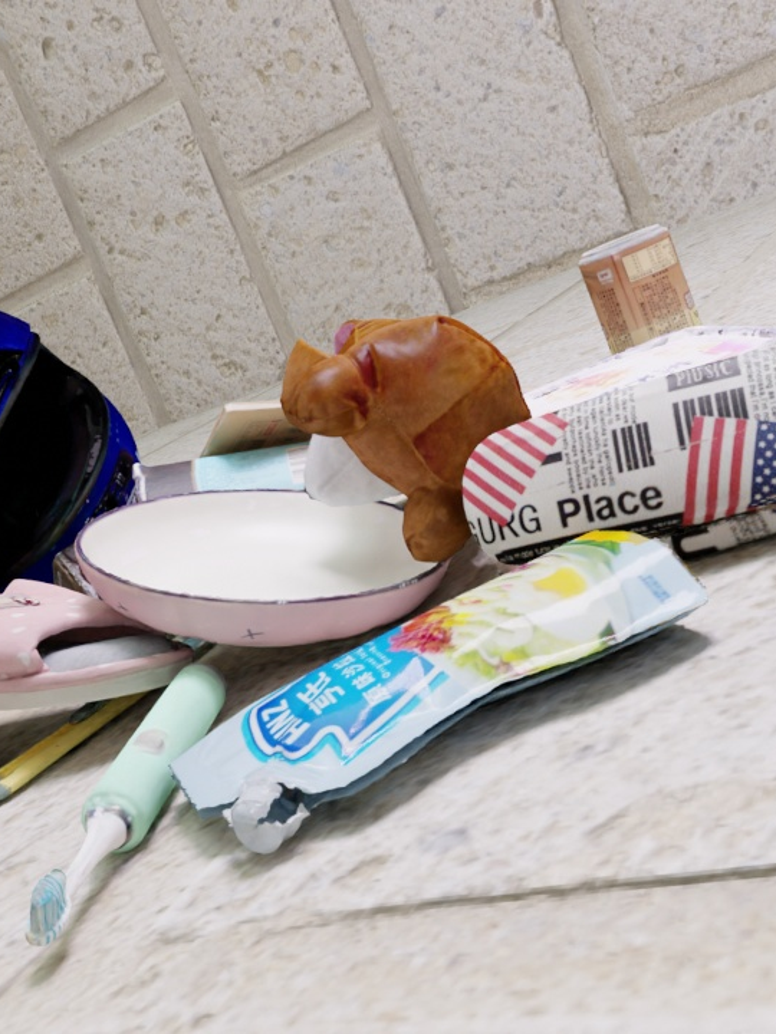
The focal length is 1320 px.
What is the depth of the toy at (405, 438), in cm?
68.2
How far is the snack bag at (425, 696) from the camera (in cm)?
48.1
